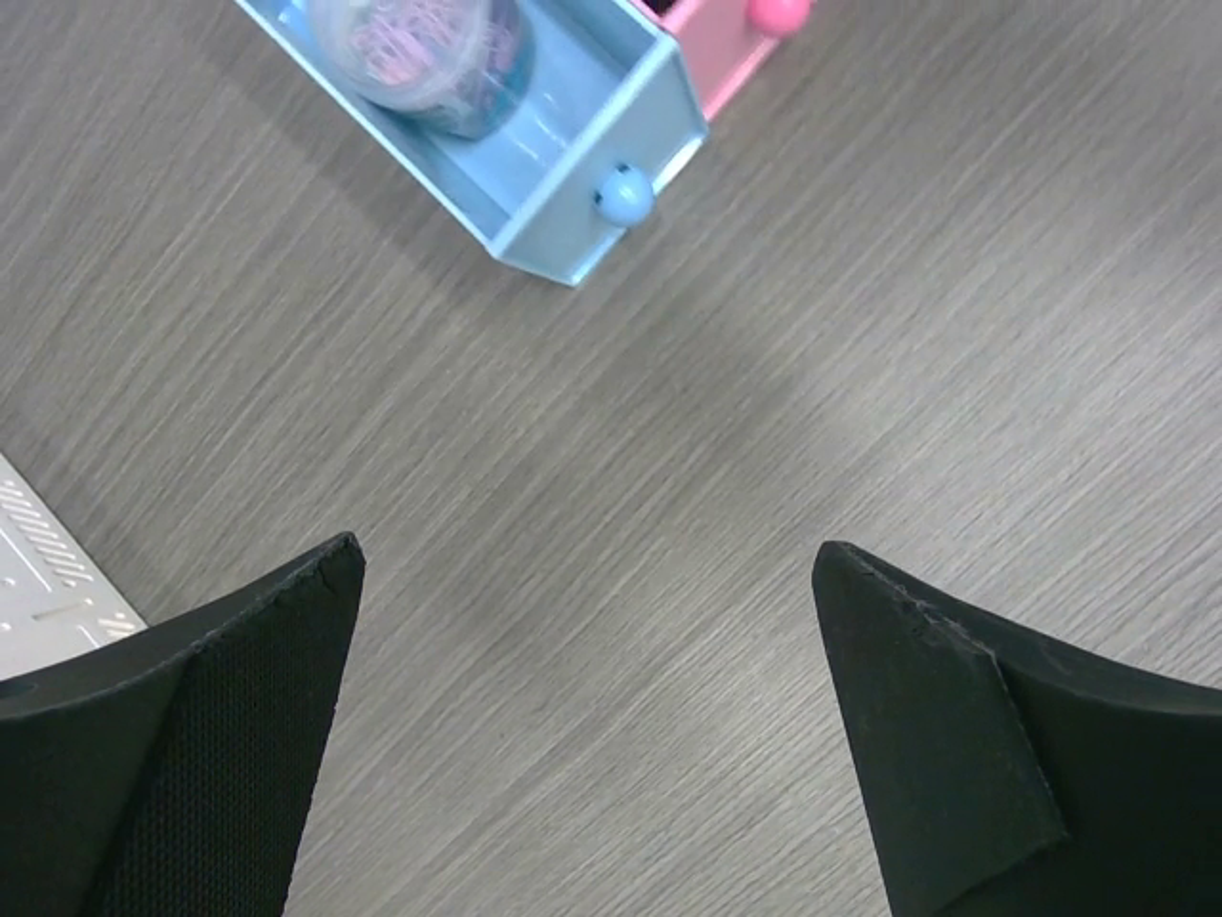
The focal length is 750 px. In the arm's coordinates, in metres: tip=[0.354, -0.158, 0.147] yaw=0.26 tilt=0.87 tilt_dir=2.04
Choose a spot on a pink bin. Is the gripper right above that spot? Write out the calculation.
Pink bin: at (728, 37)
Spot straight below the gripper: (684, 499)
Error right in the picture ≈ 0.019 m
Error up in the picture ≈ 0.144 m
Picture right, in the arm's axes = (cos(yaw), sin(yaw)) = (cos(0.26), sin(0.26)) = (0.966, 0.257)
Picture up, in the arm's axes = (-sin(yaw), cos(yaw)) = (-0.257, 0.966)
Move = error right × picture right + error up × picture up = 0.019 × (0.966, 0.257) + 0.144 × (-0.257, 0.966) = (-0.019, 0.144) m
New position = tip + move = (0.354, -0.158) + (-0.019, 0.144) = (0.335, -0.014) m
Distance to move = √((-0.019)² + 0.144²) = 0.145 m
Lined up (within 0.02 m)? 0.145 ≥ 0.02, so no
